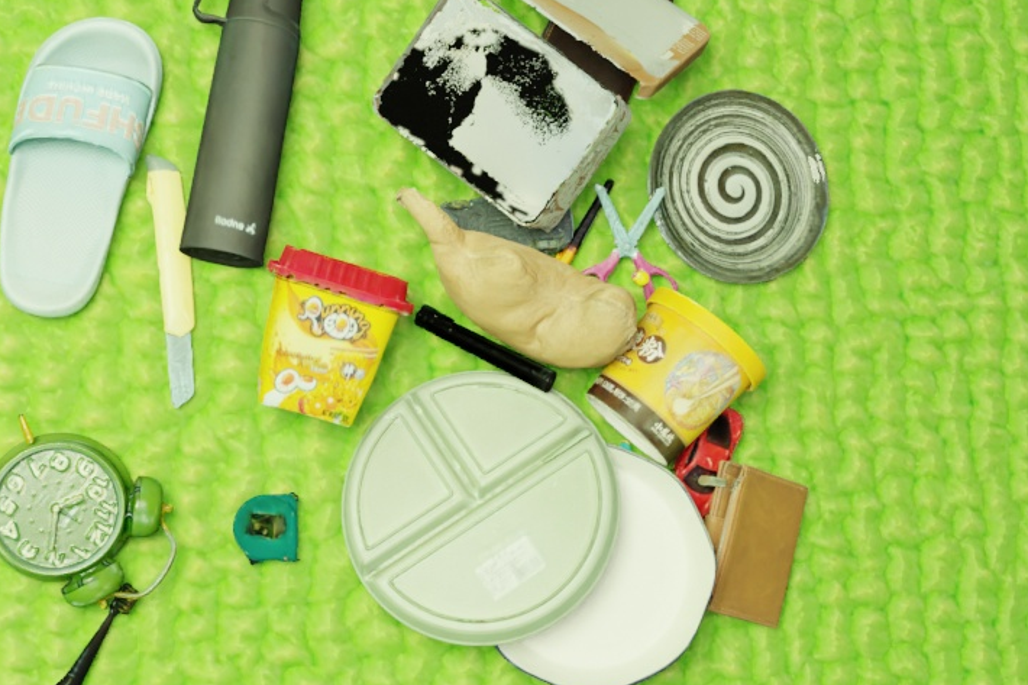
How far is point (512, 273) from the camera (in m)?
1.040
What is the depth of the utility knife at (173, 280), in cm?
107.7
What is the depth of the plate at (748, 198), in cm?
120.8
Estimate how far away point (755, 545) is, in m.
1.142
